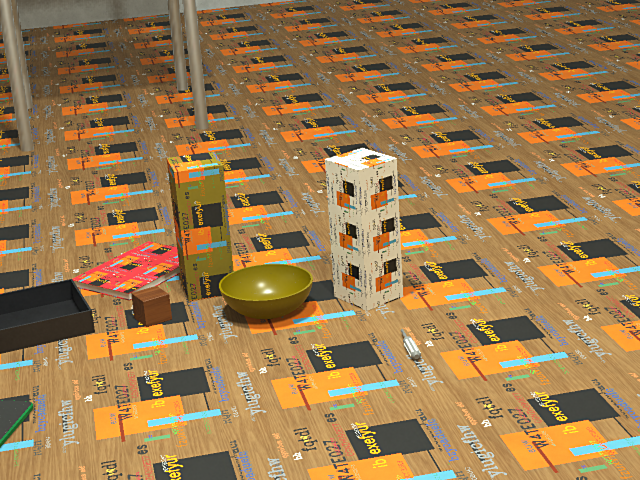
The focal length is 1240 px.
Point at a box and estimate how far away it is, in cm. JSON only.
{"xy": [200, 223], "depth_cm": 180.9}
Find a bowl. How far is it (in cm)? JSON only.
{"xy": [266, 287], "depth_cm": 183.6}
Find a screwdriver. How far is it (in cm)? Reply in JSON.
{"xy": [411, 346], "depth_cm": 162.6}
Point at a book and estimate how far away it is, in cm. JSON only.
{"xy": [132, 271], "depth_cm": 194.1}
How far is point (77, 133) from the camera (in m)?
2.77
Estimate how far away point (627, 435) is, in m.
1.41
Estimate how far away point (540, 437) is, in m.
1.41
